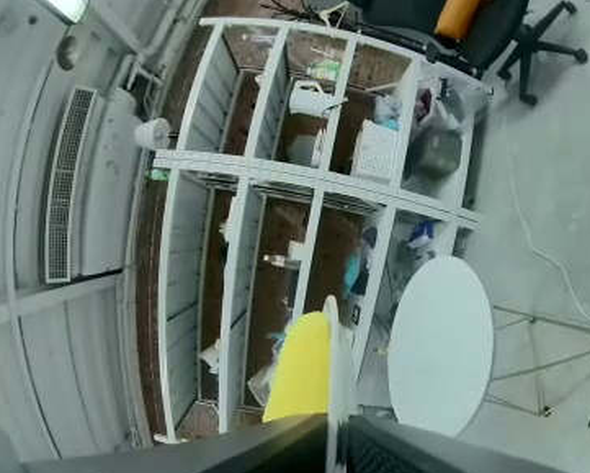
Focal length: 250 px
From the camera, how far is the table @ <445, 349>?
0.46 m
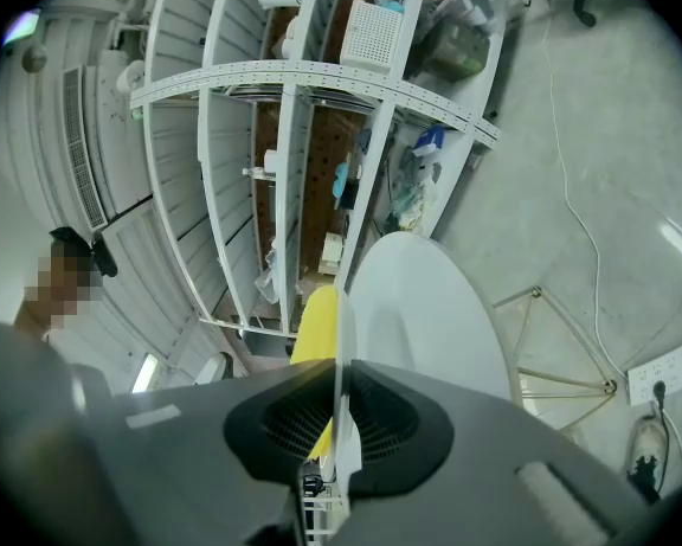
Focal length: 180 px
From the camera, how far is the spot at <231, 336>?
3.14 m
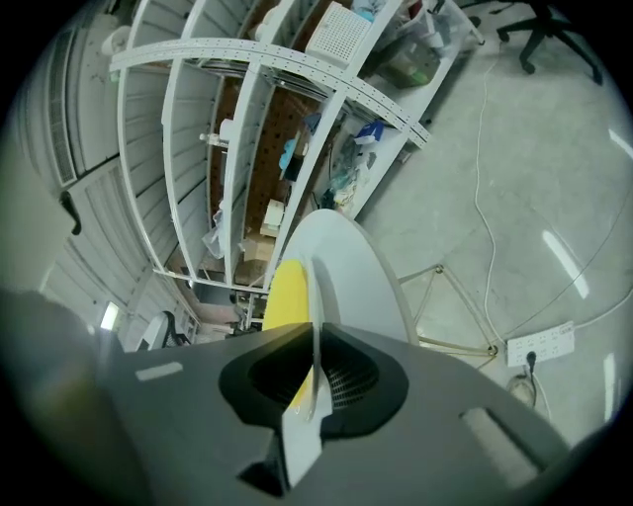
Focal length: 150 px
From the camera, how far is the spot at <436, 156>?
0.61 m
